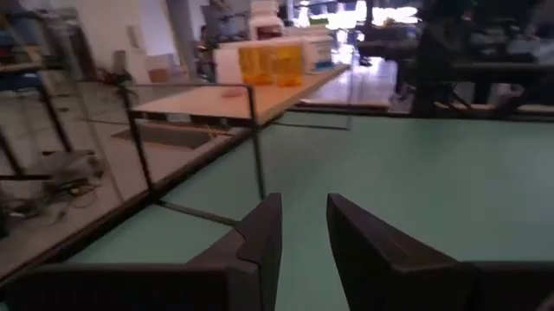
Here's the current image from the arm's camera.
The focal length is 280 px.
Q1. Given the surface at (43, 70) and the surface at (316, 268), return the one farther from the camera.
A1. The surface at (43, 70).

Q2. Compare the depth of the surface at (100, 47) and the surface at (42, 90); which is closer to the camera?
A2. The surface at (42, 90).

Q3. what is distance of the surface at (29, 212) to the camera
A3. 6.8ft.

Q4. Looking at this photo, is the surface at (215, 155) or the surface at (467, 160) farther from where the picture was taken?
A4. The surface at (215, 155).

Q5. Distance of the surface at (43, 70) relative to the surface at (42, 90)?
A5. 1.3ft.

